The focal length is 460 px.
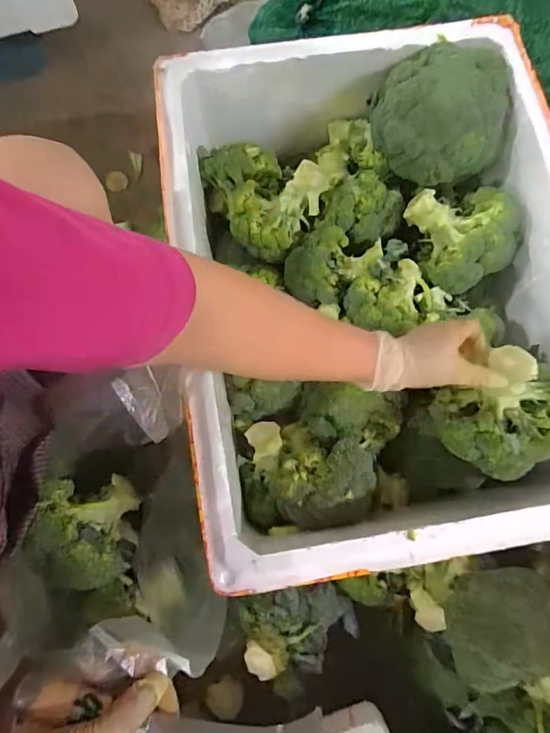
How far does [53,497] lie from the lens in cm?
48.1

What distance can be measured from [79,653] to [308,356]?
26.4cm

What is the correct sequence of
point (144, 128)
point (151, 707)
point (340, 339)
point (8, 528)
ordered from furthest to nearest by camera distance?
1. point (144, 128)
2. point (8, 528)
3. point (340, 339)
4. point (151, 707)

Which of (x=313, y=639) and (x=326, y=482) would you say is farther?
(x=313, y=639)

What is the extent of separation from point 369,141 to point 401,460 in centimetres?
43.2

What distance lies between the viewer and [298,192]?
574 millimetres

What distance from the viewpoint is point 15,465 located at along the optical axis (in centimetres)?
46.5

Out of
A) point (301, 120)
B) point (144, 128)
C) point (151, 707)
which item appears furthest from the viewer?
point (144, 128)

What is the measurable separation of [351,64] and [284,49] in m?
0.083

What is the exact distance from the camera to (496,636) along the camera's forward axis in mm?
469

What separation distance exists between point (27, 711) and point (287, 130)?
26.61 inches

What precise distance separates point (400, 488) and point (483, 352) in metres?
0.196

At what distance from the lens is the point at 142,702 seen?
0.966 feet

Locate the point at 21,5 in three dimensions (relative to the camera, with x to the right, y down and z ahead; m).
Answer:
(-0.371, -0.530, 0.676)

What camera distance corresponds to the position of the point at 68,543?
0.456 m

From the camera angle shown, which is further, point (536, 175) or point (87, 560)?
point (536, 175)

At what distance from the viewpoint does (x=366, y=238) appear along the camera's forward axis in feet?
1.930

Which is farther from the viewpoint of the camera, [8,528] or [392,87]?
[392,87]

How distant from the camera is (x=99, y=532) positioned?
0.495m

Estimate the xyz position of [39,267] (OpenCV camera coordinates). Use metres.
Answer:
(-0.110, -0.046, 0.215)

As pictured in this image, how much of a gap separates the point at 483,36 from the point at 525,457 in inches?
19.41

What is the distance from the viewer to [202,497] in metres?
0.427

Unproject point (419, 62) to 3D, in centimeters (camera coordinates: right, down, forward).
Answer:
(16.8, -35.2, 52.7)
